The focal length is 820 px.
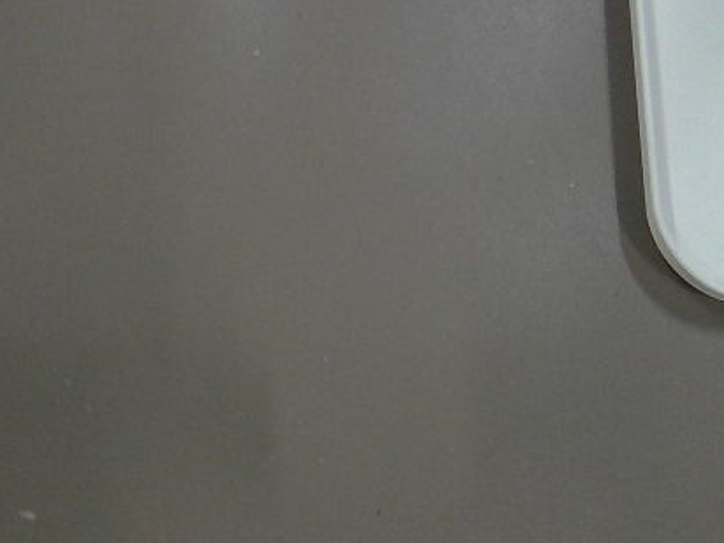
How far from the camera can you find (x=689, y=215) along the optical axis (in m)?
0.31

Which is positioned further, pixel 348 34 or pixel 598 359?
pixel 348 34

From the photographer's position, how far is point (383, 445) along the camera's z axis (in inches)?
10.40

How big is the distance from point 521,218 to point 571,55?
0.255ft

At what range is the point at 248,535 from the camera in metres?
0.25

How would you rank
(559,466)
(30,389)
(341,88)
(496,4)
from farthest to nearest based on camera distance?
(496,4)
(341,88)
(559,466)
(30,389)

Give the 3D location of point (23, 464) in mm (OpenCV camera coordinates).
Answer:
(-99, 57, 242)

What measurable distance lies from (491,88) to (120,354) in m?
0.17

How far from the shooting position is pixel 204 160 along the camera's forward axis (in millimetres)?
282

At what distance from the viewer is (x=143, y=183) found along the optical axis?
27.5cm

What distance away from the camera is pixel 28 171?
26.9 cm

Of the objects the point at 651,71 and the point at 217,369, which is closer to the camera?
the point at 217,369

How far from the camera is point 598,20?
0.34 meters

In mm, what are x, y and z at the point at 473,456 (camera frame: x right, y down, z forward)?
(37, 61, 269)

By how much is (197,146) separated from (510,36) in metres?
0.13

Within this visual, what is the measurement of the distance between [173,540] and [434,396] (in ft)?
0.31

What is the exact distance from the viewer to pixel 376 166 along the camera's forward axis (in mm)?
295

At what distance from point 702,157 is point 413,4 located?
5.07 inches

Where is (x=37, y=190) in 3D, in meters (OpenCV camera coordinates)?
(-0.106, -0.026, 0.268)

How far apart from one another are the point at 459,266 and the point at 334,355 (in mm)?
56

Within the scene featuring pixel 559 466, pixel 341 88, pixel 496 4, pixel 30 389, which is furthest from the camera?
pixel 496 4

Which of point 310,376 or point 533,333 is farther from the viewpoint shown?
point 533,333

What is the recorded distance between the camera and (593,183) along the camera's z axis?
0.31 metres
